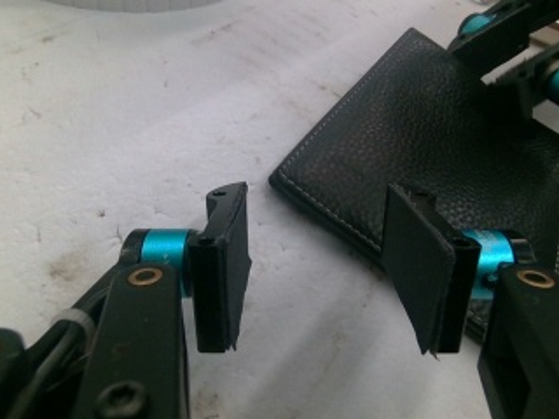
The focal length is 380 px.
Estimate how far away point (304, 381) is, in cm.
10.1
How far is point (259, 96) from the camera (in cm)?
15.7
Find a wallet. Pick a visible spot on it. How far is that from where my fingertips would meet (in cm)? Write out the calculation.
Where the fingertips would meet: at (315, 234), depth: about 11.4 cm
Wallet: at (414, 131), depth: about 14.0 cm
Ahead = object depth - fingertip depth = 14.0 - 11.4 = 2.6 cm
Right of the fingertips: about 3.9 cm
Down from the fingertips: about -3.6 cm
Distance = sqrt(ahead^2 + right^2 + down^2) = sqrt(2.6^2 + 3.9^2 + (-3.6)^2) = 5.9 cm
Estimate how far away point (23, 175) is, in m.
0.114
